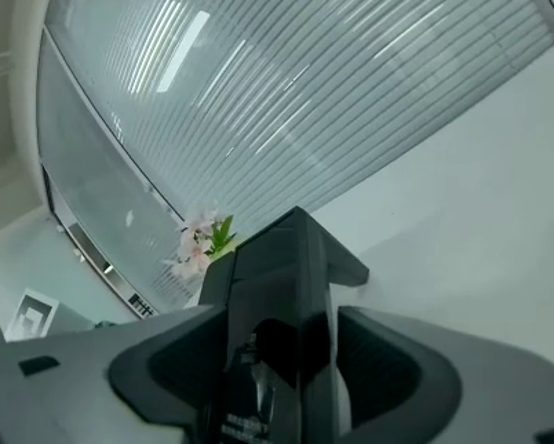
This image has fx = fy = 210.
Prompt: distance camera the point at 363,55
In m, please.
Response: About 0.285m

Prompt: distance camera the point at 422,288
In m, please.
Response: About 0.154m

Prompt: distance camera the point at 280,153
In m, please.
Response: About 0.441m

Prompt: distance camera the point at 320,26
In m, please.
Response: About 0.278m

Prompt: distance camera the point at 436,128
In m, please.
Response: About 0.303m

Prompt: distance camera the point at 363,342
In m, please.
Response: About 0.079m

